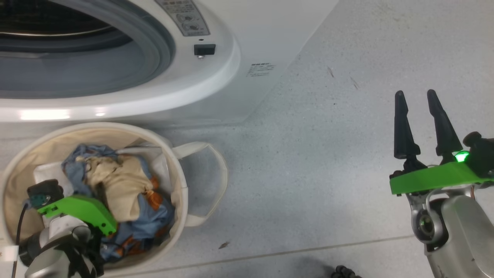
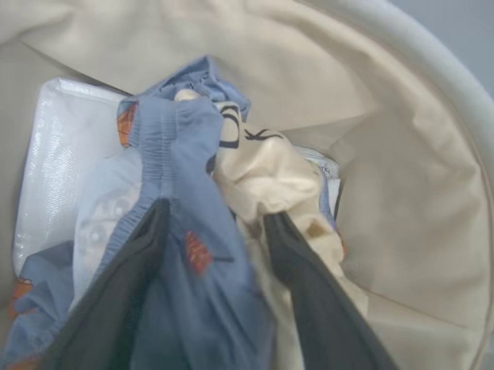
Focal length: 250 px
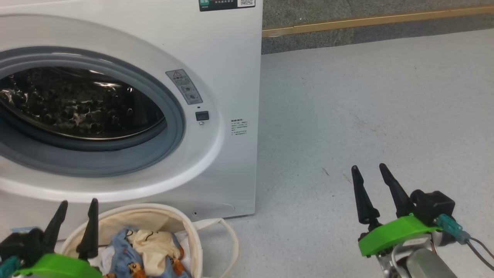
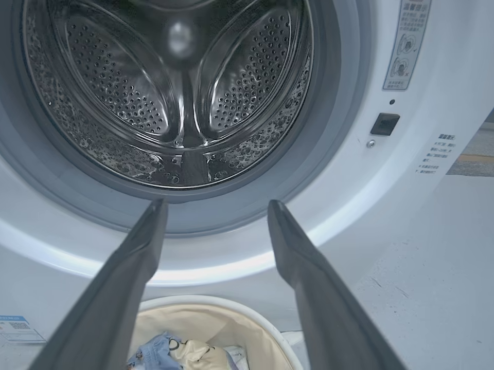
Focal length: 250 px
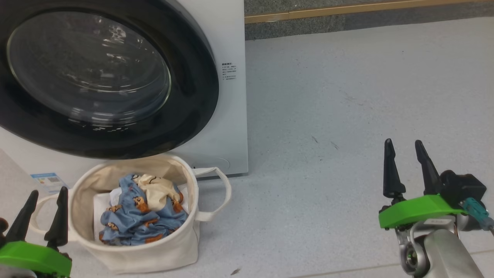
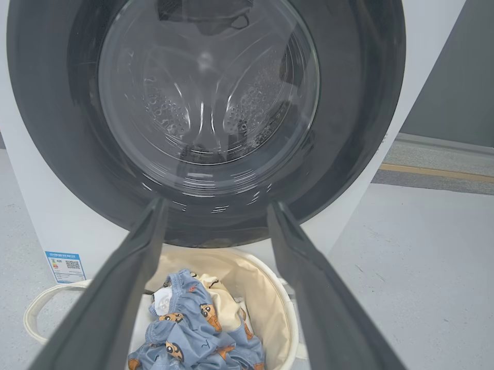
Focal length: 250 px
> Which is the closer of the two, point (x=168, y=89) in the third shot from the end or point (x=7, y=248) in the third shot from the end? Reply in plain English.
Point (x=7, y=248) in the third shot from the end sits closer.
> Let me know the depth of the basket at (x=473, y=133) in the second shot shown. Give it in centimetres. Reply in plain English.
Somewhere near 12.9 cm.
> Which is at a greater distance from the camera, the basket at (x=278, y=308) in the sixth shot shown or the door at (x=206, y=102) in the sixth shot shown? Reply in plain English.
I think the basket.
